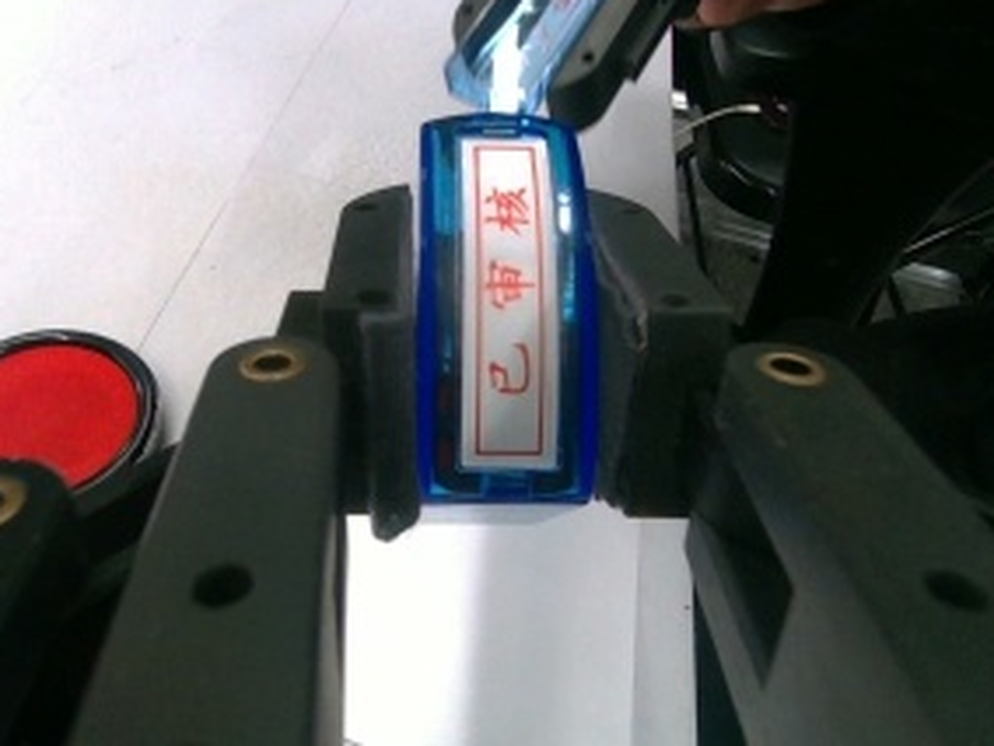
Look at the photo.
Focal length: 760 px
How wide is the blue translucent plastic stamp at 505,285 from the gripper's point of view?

0.8 inches

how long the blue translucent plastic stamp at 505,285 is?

1.7 inches

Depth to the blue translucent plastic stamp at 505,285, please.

3.1 inches

